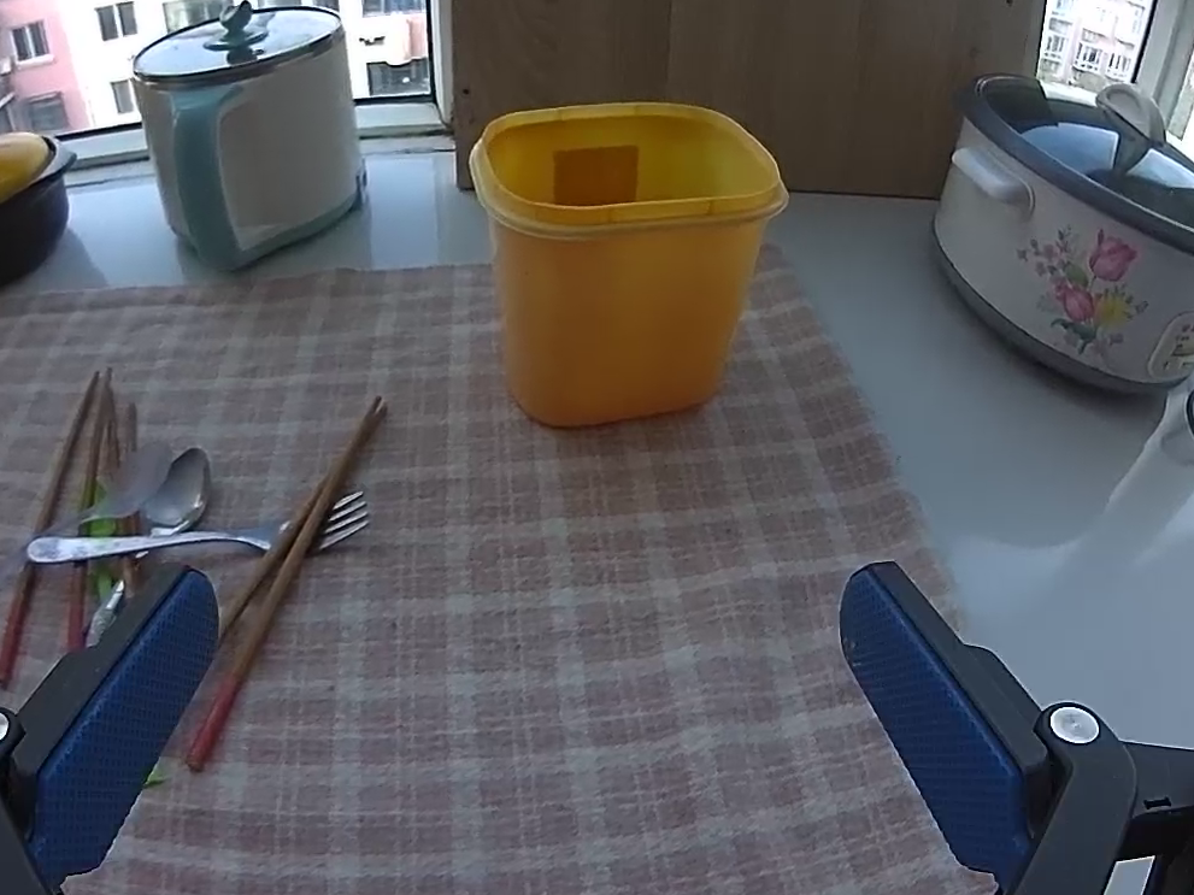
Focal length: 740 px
The distance between the lens and the fork is 35.4 centimeters.
The width across the yellow bin works out to 12.8 centimeters.
The floral cooker sits 36.3 centimeters from the camera.
